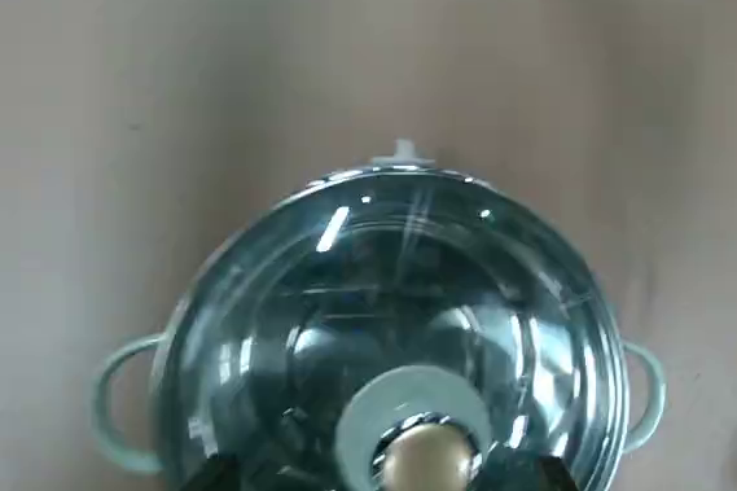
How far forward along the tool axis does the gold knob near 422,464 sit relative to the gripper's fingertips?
The gold knob near 422,464 is 3.8 cm ahead.
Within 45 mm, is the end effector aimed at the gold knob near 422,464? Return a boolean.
true
